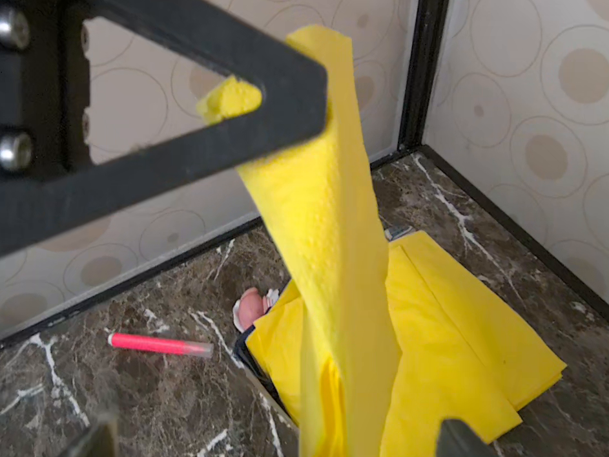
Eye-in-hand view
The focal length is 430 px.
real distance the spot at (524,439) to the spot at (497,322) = 11.2 cm
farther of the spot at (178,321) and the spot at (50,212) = the spot at (178,321)
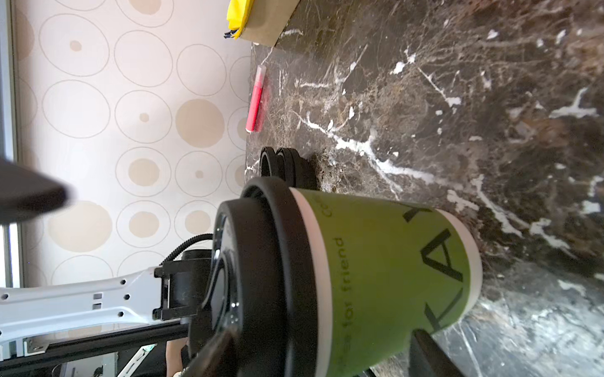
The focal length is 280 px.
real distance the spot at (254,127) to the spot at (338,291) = 52.7 cm
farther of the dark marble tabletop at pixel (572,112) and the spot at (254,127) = the spot at (254,127)
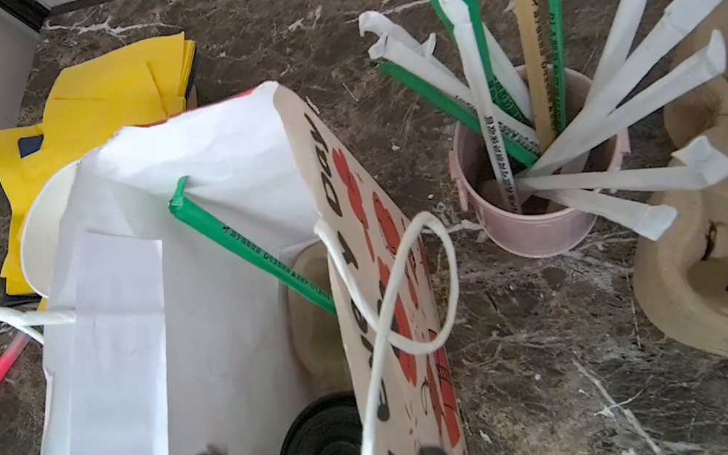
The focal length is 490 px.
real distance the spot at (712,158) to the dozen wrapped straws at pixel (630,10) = 10.0 cm
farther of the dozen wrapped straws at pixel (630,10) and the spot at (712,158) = the dozen wrapped straws at pixel (630,10)
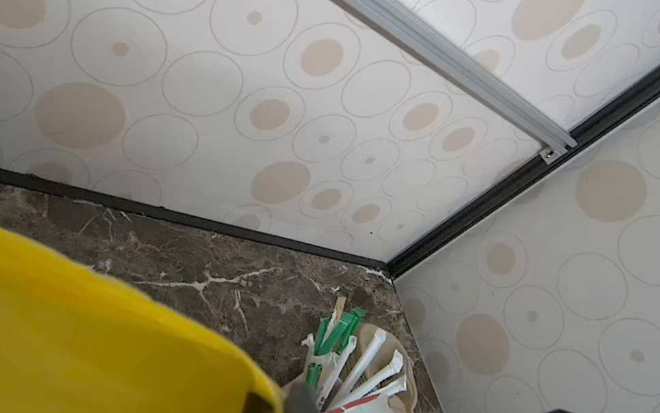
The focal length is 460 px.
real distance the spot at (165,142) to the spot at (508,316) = 70.7 cm
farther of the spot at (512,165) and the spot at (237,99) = the spot at (512,165)
